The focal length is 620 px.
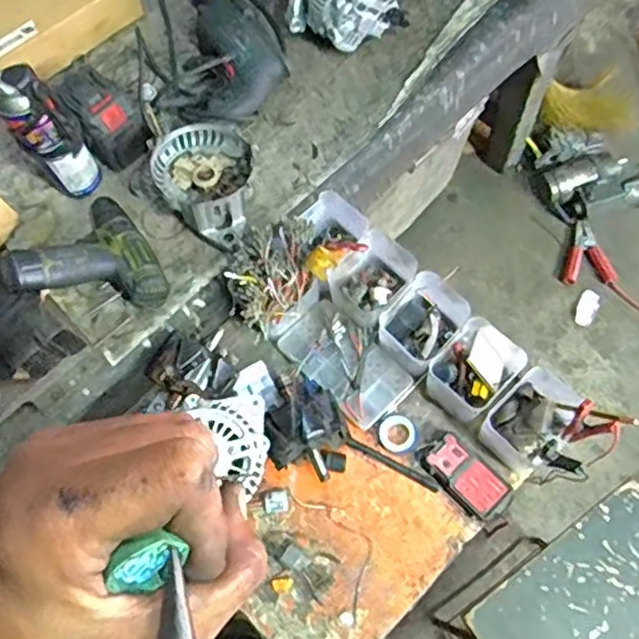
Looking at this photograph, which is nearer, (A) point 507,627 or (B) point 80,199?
(A) point 507,627

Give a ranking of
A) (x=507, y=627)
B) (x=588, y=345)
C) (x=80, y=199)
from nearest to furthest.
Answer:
1. (x=507, y=627)
2. (x=80, y=199)
3. (x=588, y=345)

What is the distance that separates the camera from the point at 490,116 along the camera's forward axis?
1356mm

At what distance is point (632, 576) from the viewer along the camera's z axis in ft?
2.458

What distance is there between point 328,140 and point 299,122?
0.054 m

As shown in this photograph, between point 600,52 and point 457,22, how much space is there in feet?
3.052

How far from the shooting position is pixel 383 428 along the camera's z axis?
0.839m

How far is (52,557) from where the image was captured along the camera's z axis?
170mm

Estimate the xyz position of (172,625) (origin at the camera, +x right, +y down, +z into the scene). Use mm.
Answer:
(-43, 90, 184)

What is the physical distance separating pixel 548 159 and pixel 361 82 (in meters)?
0.730

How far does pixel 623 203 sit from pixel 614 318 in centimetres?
27.2

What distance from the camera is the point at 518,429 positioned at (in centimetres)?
82.3

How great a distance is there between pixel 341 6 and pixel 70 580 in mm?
897

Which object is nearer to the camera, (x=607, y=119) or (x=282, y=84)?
(x=282, y=84)

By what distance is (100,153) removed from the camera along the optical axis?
88.5 cm

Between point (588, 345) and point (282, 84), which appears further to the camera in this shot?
point (588, 345)

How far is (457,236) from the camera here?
1524mm

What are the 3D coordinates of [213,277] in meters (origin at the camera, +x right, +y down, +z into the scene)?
(-0.146, -0.058, 0.858)

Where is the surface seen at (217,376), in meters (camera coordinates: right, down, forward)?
(-0.131, 0.074, 0.801)

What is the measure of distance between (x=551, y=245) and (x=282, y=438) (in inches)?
39.04

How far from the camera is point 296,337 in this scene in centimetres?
88.2

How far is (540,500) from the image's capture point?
1301mm

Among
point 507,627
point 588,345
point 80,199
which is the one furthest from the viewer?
point 588,345
